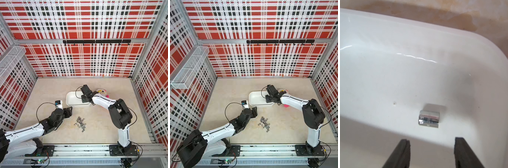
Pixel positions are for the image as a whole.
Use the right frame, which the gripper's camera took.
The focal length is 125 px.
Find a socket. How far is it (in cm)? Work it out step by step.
Pixel: (429, 119)
Edge pixels: (418, 117), (439, 120)
Span in the image = √((439 - 418)² + (120 - 117)²) = 21 px
True span ≈ 2.6 cm
Distance from the camera = focal length · true span / span in the image = 125 · 2.6 / 21 = 15.5 cm
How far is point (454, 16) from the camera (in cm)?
18.4
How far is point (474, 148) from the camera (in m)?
0.158
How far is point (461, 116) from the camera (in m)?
0.160
